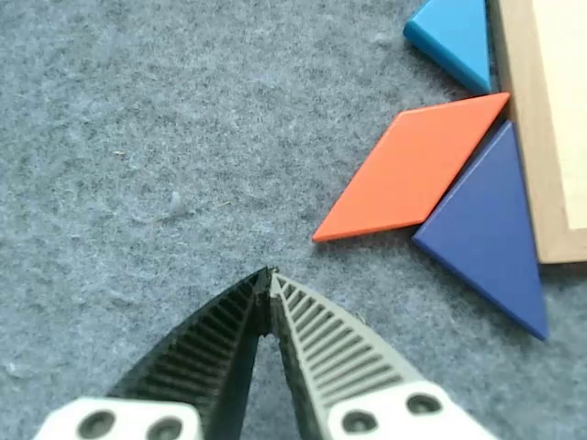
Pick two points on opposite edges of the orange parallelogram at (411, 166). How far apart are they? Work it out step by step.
True span ≈ 2.5 cm
Edges: (377, 143), (445, 190)
Apparent span = √((445 - 377)² + (190 - 143)²) = 83 px
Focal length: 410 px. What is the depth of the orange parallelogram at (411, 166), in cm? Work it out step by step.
Depth = focal length × true span / apparent span = 410 × 2.5 / 83 = 12.3 cm
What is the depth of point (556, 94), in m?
0.127
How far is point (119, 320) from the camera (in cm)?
14.1
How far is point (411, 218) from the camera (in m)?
0.124
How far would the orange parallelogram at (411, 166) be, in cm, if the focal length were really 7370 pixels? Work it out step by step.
Depth = focal length × true span / apparent span = 7370 × 2.5 / 83 = 222.0 cm
